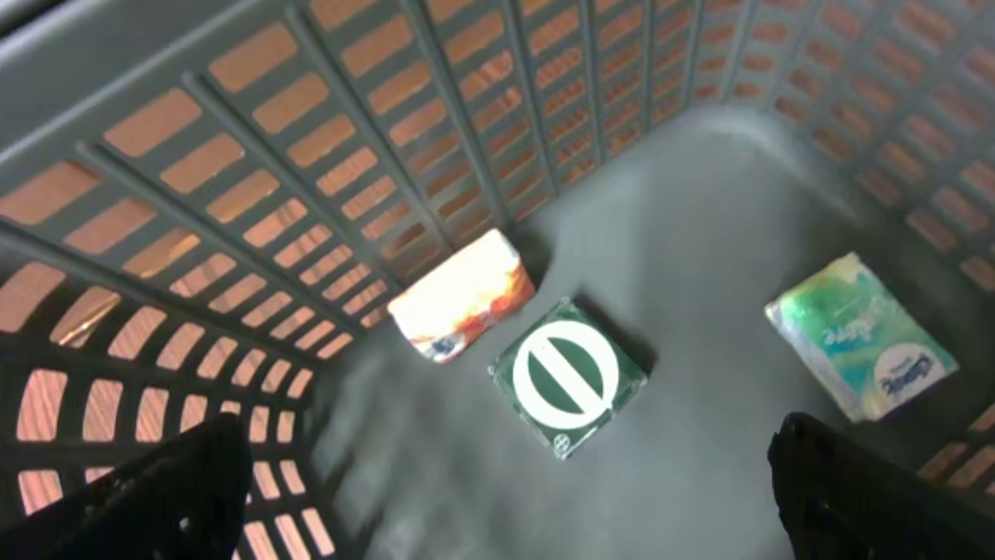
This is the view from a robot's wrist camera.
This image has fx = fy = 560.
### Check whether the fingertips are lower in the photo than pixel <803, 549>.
No.

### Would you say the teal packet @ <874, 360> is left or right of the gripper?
The teal packet @ <874, 360>? right.

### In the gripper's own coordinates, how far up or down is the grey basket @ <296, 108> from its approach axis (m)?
Shift 0.030 metres up.

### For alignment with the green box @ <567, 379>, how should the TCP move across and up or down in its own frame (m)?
Shift 0.034 metres right and 0.122 metres down.

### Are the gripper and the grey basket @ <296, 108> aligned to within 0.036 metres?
no

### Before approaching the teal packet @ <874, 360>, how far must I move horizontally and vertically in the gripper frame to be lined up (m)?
You'd move 0.182 metres right and 0.097 metres down.

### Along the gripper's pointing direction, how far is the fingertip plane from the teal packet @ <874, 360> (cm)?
15.1 centimetres along the approach axis.

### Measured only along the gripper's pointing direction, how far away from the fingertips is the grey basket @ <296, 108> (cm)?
About 12.7 centimetres, forward only.

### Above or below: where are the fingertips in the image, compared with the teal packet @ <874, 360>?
The fingertips appear below the teal packet @ <874, 360> in the image.

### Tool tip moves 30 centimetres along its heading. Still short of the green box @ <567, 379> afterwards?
no

